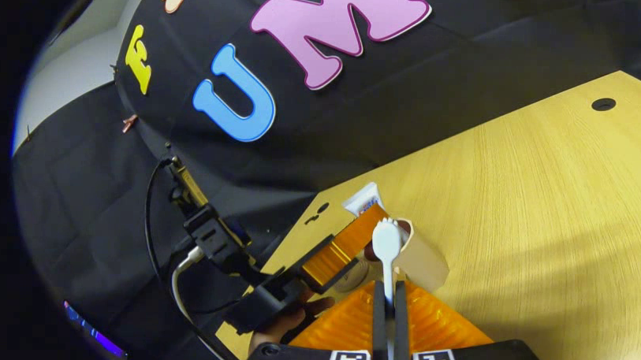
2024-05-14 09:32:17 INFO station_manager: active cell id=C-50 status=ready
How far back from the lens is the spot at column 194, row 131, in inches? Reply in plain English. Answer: The spot at column 194, row 131 has a depth from the camera of 36.3 inches.
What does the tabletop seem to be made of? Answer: Light wood or wood laminate
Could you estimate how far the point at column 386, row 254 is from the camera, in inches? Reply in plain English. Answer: The distance between the lens and the point at column 386, row 254 is 5.4 inches.
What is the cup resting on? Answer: The table
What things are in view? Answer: Wooden table, grippers, white utensil, cup, colourful letters, black cloth, cables
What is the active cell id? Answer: The active cell id is C-50.
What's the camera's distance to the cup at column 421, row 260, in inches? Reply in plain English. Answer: The distance from the camera to the cup at column 421, row 260 is 10.0 inches.
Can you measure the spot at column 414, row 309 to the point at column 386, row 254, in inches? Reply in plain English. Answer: The vector from the spot at column 414, row 309 to the point at column 386, row 254 has a length of 1.7 inches.
